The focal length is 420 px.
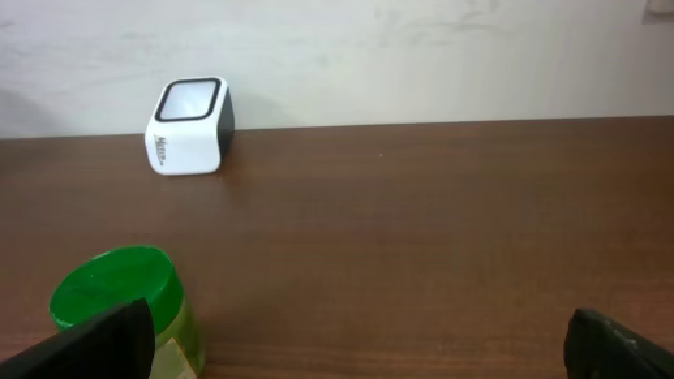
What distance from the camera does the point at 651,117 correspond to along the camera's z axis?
573mm

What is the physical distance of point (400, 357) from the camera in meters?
0.287

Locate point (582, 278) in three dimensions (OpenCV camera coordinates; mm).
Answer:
(195, 71, 331)

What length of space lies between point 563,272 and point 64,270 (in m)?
0.440

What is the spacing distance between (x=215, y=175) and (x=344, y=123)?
0.691 ft

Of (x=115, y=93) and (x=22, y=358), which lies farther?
(x=115, y=93)

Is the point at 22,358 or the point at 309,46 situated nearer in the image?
the point at 22,358

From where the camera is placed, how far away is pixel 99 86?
0.645 meters

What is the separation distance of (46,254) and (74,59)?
0.343 m

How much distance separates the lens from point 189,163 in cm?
52.8

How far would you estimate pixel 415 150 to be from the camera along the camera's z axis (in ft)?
1.788

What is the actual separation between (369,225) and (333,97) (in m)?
0.268

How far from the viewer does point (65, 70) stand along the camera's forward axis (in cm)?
63.8

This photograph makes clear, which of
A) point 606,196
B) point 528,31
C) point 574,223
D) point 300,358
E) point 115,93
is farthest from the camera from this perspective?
point 115,93

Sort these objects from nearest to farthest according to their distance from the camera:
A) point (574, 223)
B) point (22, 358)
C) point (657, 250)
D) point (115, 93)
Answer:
point (22, 358), point (657, 250), point (574, 223), point (115, 93)

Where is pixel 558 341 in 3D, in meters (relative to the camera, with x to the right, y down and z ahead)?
(0.151, 0.104, 0.285)

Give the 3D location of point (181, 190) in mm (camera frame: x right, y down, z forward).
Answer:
(-184, 1, 509)

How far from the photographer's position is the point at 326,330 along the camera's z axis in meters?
0.312

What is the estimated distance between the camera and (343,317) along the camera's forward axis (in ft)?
1.055

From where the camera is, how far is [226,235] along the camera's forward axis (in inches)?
16.68

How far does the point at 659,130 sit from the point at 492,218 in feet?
1.049

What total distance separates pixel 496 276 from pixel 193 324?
23.1 cm

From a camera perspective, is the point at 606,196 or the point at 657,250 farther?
the point at 606,196
